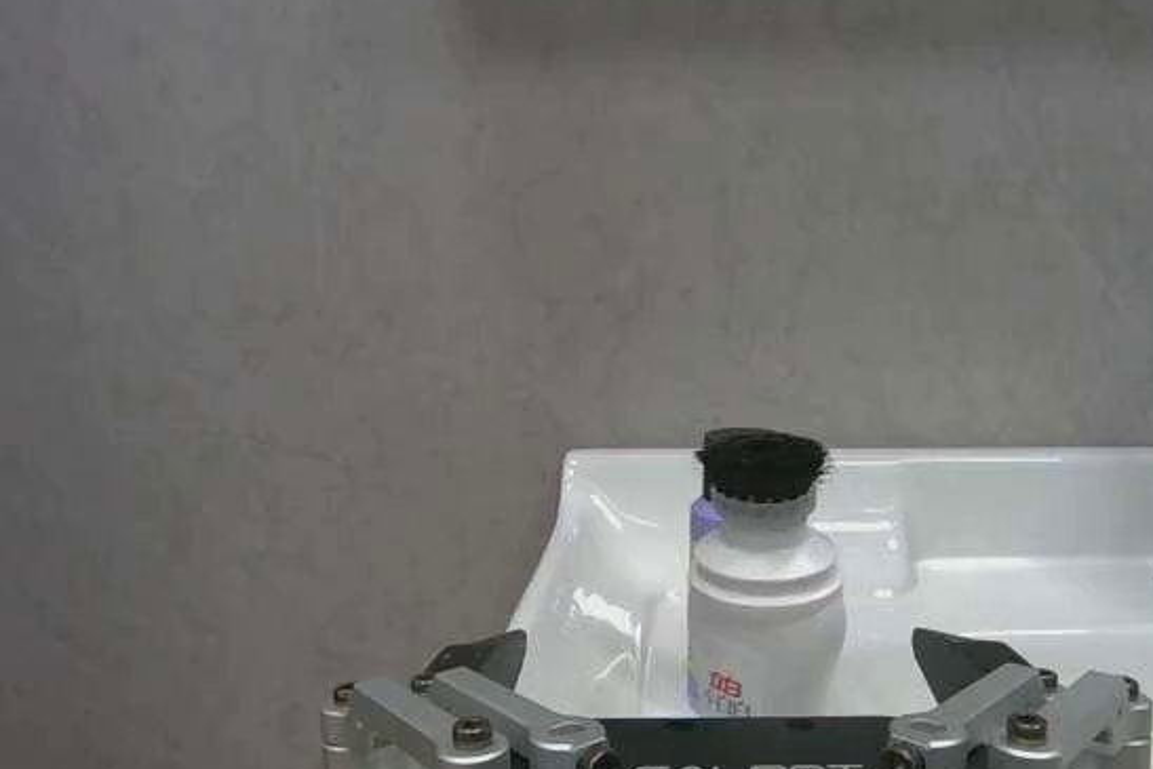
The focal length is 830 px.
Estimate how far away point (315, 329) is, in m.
0.533
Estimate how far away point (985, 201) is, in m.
0.515
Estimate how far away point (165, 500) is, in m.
0.560
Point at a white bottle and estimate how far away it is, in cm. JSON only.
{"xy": [766, 586], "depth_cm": 20.3}
